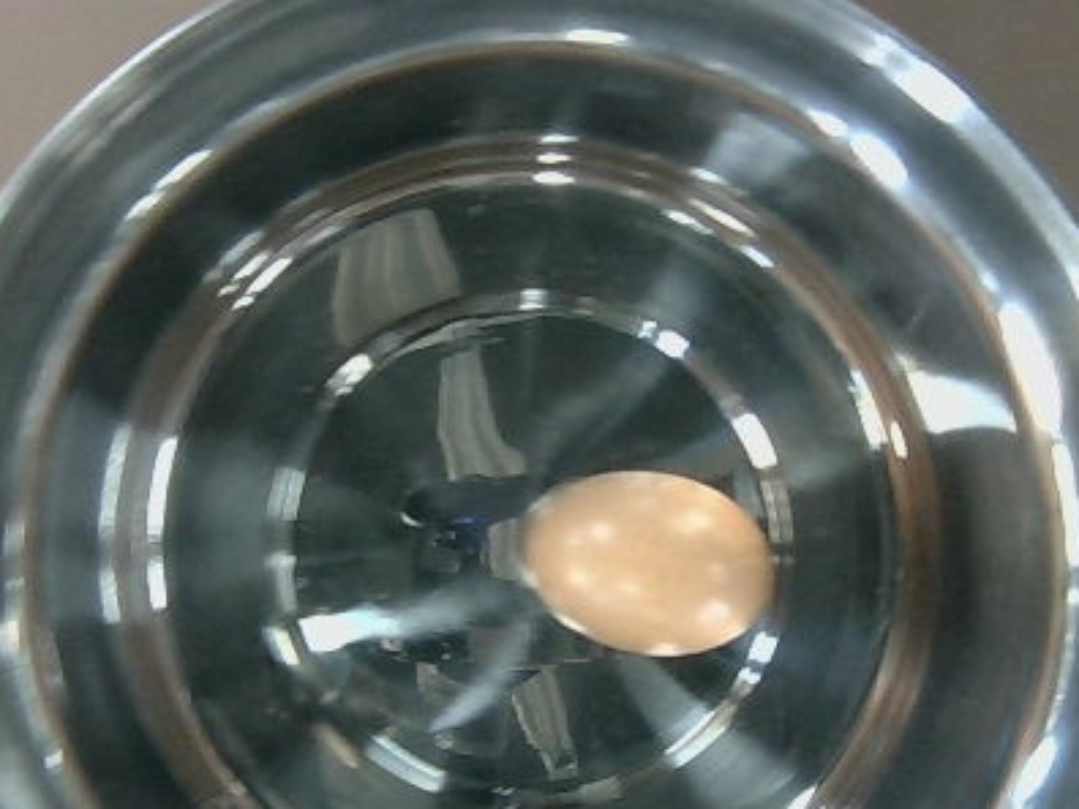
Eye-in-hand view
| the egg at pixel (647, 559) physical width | 2 inches |
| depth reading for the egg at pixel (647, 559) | 11 inches |
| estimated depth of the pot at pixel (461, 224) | 12 inches |
